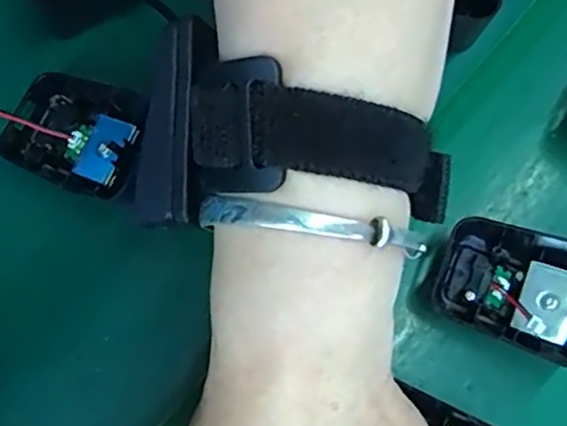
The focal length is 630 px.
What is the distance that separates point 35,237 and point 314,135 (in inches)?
6.76

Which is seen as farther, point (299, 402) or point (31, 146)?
point (31, 146)

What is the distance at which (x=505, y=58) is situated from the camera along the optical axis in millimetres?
304

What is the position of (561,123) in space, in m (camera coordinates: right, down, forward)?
(0.124, -0.040, 0.293)

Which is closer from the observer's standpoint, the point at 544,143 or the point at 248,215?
the point at 248,215

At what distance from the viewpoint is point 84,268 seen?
0.274 meters

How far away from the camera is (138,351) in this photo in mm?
263

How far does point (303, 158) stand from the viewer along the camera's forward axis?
0.160 meters

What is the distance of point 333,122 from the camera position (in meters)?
0.160

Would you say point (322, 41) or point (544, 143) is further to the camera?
point (544, 143)

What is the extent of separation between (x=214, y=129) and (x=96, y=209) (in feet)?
0.417

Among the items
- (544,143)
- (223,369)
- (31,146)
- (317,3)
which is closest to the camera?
(317,3)

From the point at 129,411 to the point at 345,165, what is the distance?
15.6cm

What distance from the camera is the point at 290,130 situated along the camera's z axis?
0.159 m

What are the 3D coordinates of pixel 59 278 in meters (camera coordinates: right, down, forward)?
(-0.099, 0.029, 0.275)

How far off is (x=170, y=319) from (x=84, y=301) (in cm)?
4.1

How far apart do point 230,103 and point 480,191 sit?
0.158 meters

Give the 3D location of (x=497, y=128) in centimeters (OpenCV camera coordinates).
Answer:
(9.7, -3.8, 29.5)

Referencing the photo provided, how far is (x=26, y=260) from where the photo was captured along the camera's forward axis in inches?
10.93

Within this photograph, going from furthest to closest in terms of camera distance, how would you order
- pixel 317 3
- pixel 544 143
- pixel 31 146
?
pixel 544 143 → pixel 31 146 → pixel 317 3

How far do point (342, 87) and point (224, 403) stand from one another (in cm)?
9.2

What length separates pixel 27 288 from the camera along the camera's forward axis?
0.275 meters

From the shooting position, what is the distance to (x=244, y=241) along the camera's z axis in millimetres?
169
